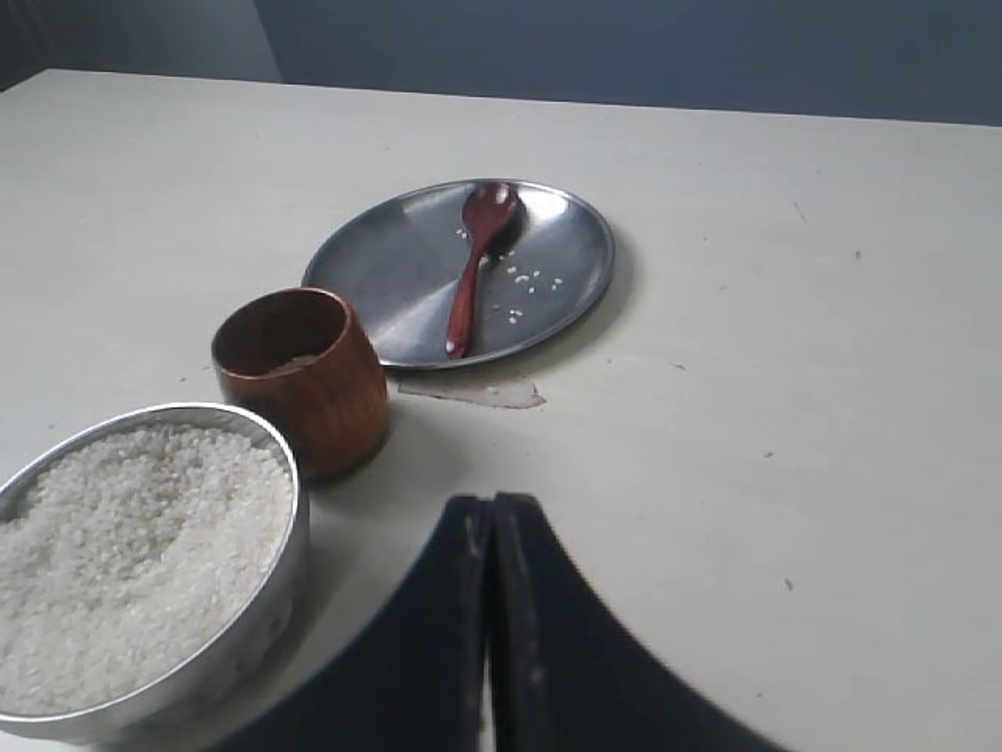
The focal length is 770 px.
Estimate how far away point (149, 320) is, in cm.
51.1
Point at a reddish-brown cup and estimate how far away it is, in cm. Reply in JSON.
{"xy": [301, 367], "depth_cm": 32.9}
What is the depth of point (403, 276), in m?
0.505
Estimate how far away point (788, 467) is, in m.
0.348
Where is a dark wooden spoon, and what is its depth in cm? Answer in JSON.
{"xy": [492, 204], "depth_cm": 52.8}
